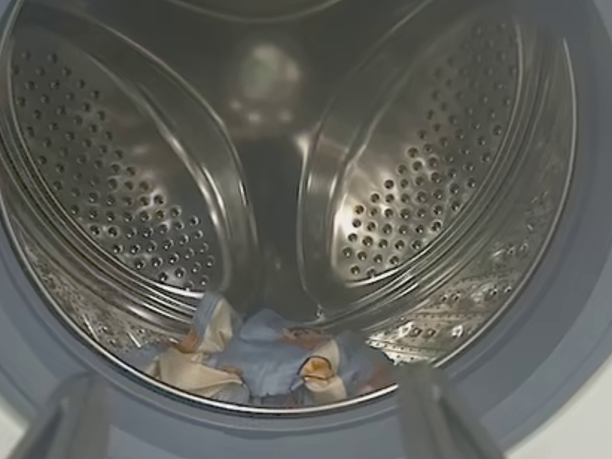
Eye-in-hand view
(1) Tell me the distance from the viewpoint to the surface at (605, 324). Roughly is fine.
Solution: ~343 millimetres
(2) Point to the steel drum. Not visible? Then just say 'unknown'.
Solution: (274, 125)
